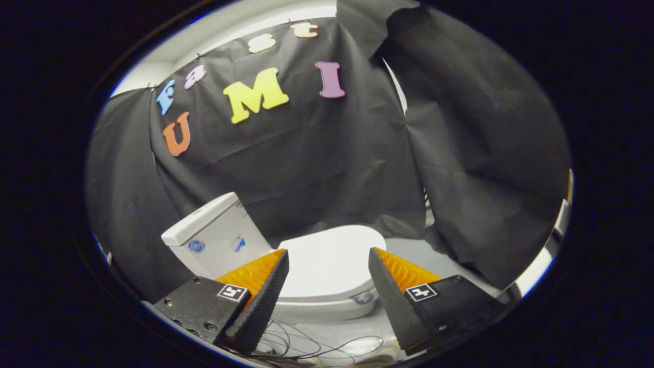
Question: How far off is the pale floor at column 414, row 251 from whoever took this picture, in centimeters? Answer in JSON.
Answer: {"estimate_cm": 83.7}

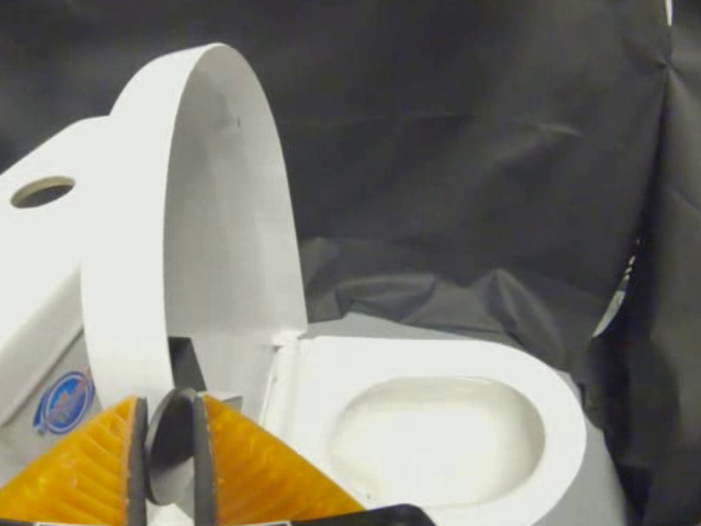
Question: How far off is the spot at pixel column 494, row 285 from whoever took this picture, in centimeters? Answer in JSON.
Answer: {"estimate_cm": 124.2}

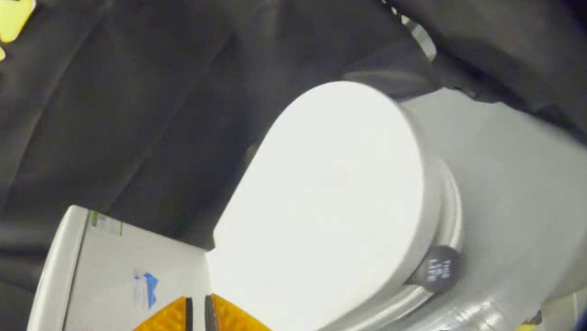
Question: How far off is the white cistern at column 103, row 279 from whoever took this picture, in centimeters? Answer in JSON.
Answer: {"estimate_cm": 34.9}

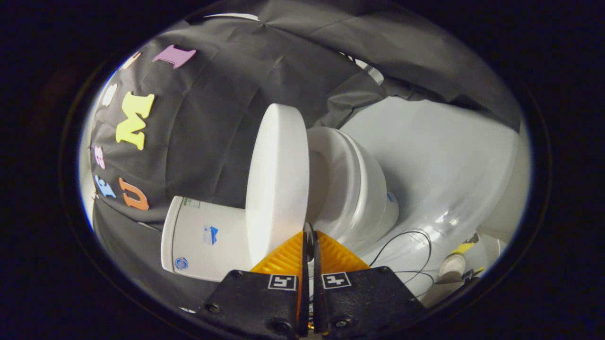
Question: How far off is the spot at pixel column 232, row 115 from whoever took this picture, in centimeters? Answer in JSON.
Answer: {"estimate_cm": 78.6}

